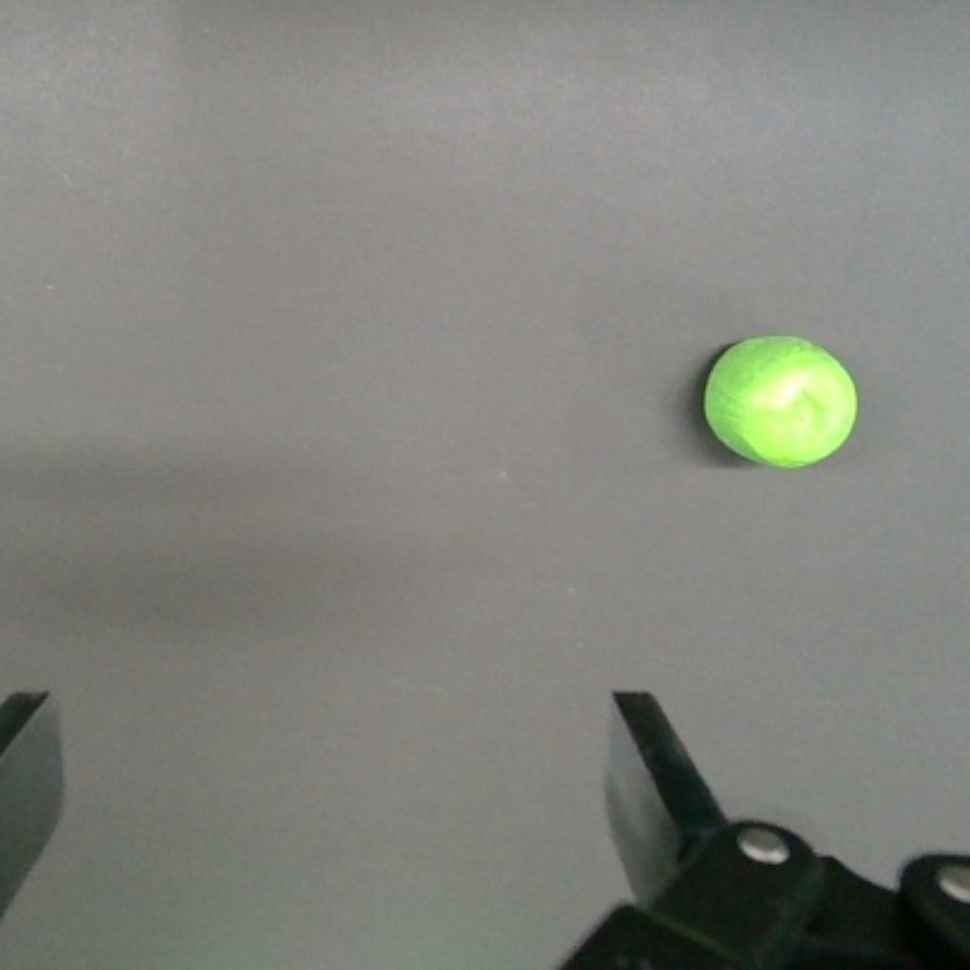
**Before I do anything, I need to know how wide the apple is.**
7.7 centimeters

